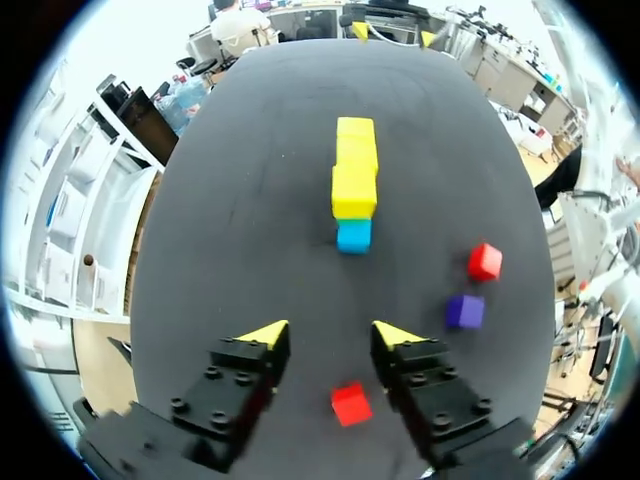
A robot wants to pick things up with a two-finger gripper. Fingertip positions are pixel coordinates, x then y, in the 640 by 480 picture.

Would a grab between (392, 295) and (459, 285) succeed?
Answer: No

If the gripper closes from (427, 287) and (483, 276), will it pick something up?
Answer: No

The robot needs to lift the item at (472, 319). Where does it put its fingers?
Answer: [[430, 319], [487, 306]]

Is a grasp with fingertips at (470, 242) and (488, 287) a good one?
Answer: Yes

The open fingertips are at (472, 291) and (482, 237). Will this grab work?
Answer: Yes

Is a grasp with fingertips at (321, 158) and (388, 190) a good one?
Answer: Yes

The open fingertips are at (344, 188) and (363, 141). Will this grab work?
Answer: No

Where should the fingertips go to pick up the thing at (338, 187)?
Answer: [[323, 179], [384, 181]]

